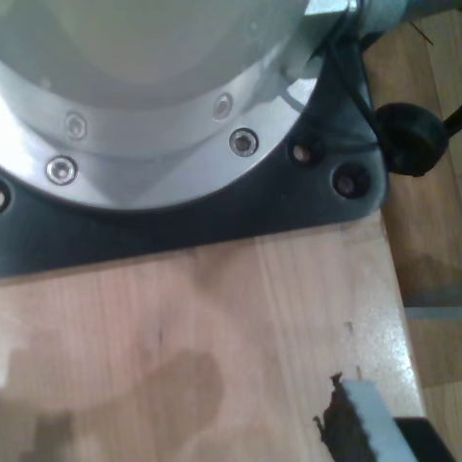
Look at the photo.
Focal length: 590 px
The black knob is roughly 2 centimeters across.
